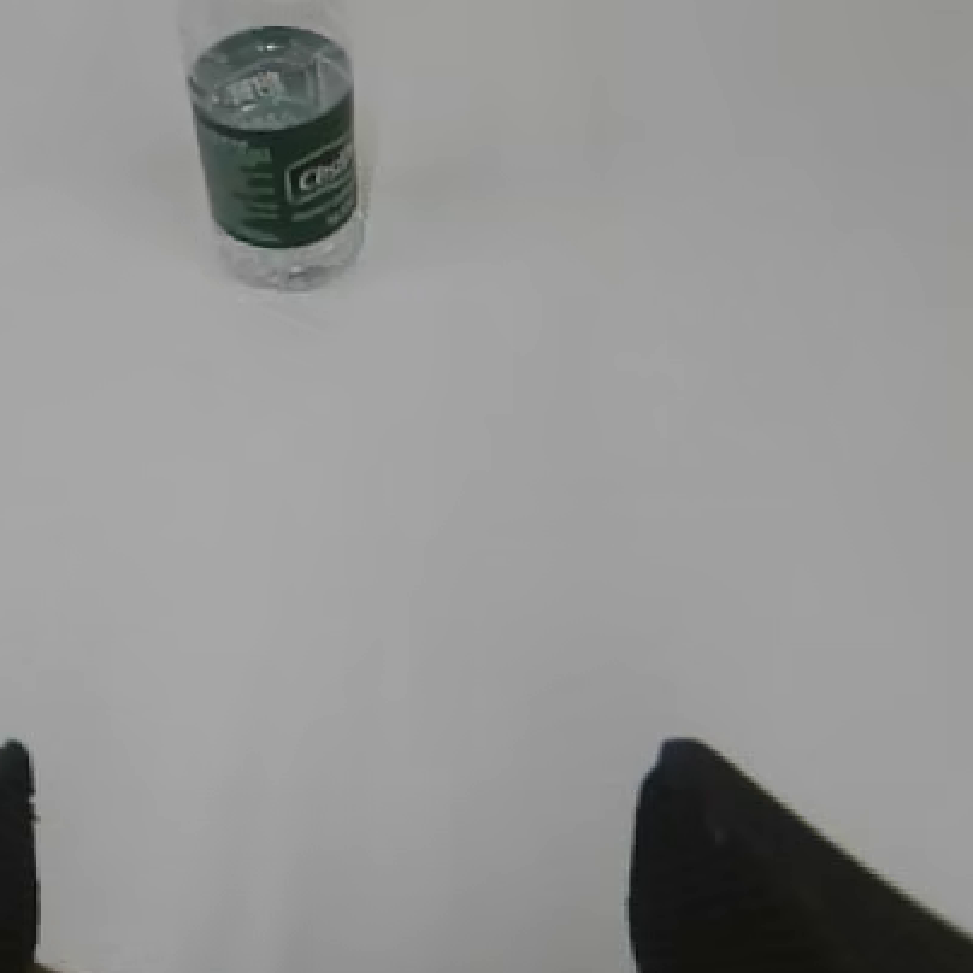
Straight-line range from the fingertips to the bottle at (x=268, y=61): 35.9 centimeters.
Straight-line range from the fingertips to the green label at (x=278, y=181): 36.8 centimeters.
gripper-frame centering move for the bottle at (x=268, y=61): Left: 1.2 centimeters and up: 5.2 centimeters.
